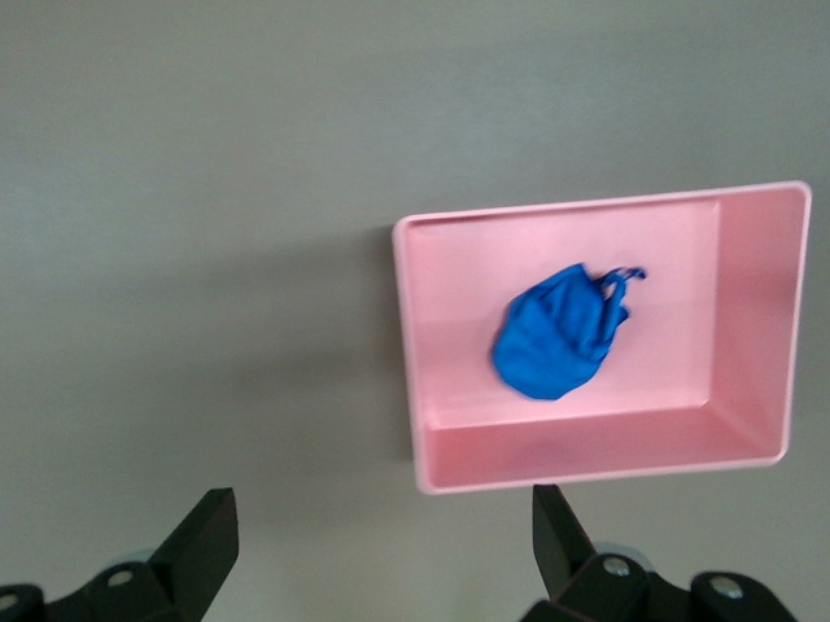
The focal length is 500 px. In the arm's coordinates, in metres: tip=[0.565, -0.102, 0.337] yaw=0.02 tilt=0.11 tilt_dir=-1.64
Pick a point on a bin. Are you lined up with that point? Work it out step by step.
Bin: at (411, 351)
Where the gripper would land: (404, 317)
Error right in the image ≈ 0.005 m
Error up in the image ≈ -0.030 m
Image right, in the arm's axes = (cos(yaw), sin(yaw)) = (cos(0.02), sin(0.02)) = (1.000, 0.020)
Image up, in the arm's axes = (-sin(yaw), cos(yaw)) = (-0.020, 1.000)
Move = error right · image right + error up · image up = 0.005 · (1.000, 0.020) + (-0.030) · (-0.020, 1.000) = (0.006, -0.030) m
Goal = tip + move = (0.565, -0.102) + (0.006, -0.030) = (0.571, -0.132) m
Length of the move = √(0.006² + (-0.030)²) = 0.031 m
Lined up (within 0.02 m)? 0.031 ≥ 0.02, so no
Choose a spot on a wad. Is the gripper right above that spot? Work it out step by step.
Wad: at (558, 331)
Where the gripper would land: (404, 317)
Error right in the image ≈ 0.146 m
Error up in the image ≈ -0.031 m
Image right, in the arm's axes = (cos(yaw), sin(yaw)) = (cos(0.02), sin(0.02)) = (1.000, 0.020)
Image up, in the arm's axes = (-sin(yaw), cos(yaw)) = (-0.020, 1.000)
Move = error right · image right + error up · image up = 0.146 · (1.000, 0.020) + (-0.031) · (-0.020, 1.000) = (0.147, -0.028) m
Goal = tip + move = (0.565, -0.102) + (0.147, -0.028) = (0.712, -0.130) m
Length of the move = √(0.147² + (-0.028)²) = 0.150 m
Lined up (within 0.02 m)? 0.150 ≥ 0.02, so no
